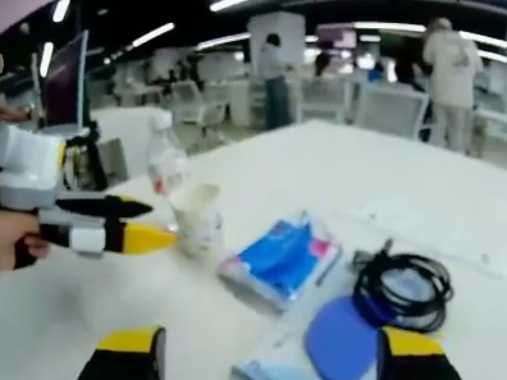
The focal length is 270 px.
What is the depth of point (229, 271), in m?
0.295
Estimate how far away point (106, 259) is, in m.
0.341
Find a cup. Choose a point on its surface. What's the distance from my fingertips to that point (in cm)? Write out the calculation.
Where the fingertips would meet: at (290, 322), depth: about 12.8 cm
Cup: at (205, 219), depth: about 30.8 cm
Forward = object depth - fingertip depth = 30.8 - 12.8 = 18.0 cm
Right of the fingertips: about -8.3 cm
Down from the fingertips: about -4.7 cm
Distance = sqrt(forward^2 + right^2 + down^2) = sqrt(18.0^2 + (-8.3)^2 + (-4.7)^2) = 20.4 cm
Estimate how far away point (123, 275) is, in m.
0.313
